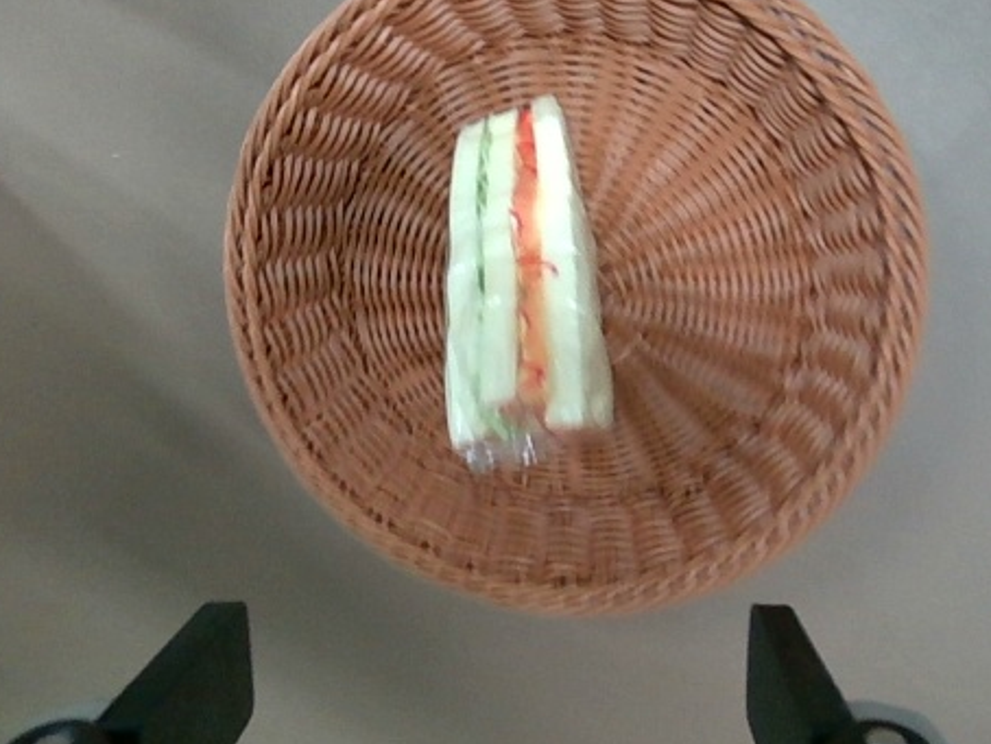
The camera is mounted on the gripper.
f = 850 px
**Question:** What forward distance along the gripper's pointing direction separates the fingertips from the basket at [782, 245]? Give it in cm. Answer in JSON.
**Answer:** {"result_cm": 22.6}

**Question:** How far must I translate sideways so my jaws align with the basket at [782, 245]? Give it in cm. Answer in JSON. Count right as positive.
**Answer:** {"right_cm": 10.9}

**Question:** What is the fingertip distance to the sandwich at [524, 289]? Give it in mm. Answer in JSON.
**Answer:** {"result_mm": 169}

